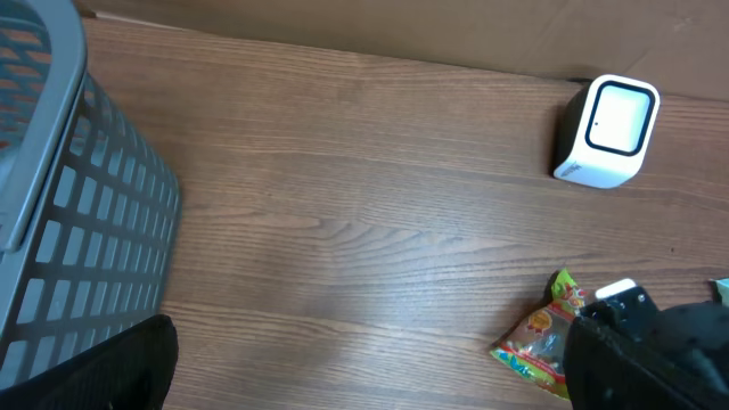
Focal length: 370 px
In this image, is the grey basket located at [89, 189] less than 60 cm from the tips of the fingers?
Answer: Yes.
